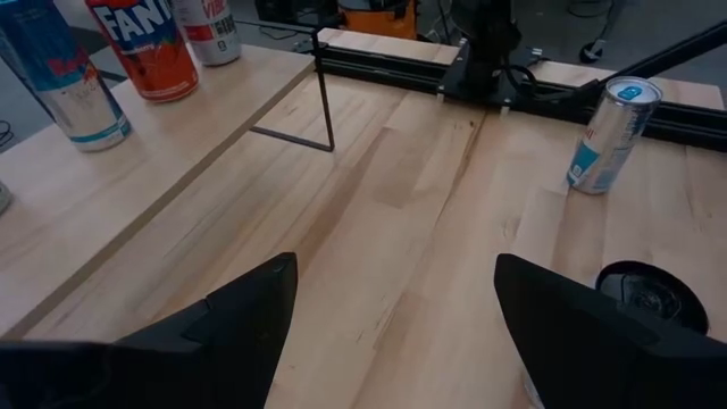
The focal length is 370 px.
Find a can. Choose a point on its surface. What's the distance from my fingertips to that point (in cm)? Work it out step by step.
Where the fingertips would meet: at (399, 272), depth: about 11.0 cm
Can: at (632, 96), depth: about 37.8 cm
Ahead = object depth - fingertip depth = 37.8 - 11.0 = 26.8 cm
Right of the fingertips: about 26.7 cm
Down from the fingertips: about -13.6 cm
Total distance = sqrt(ahead^2 + right^2 + down^2) = sqrt(26.8^2 + 26.7^2 + (-13.6)^2) = 40.2 cm
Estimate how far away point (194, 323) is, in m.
0.064
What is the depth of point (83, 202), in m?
0.300
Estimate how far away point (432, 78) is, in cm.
65.6
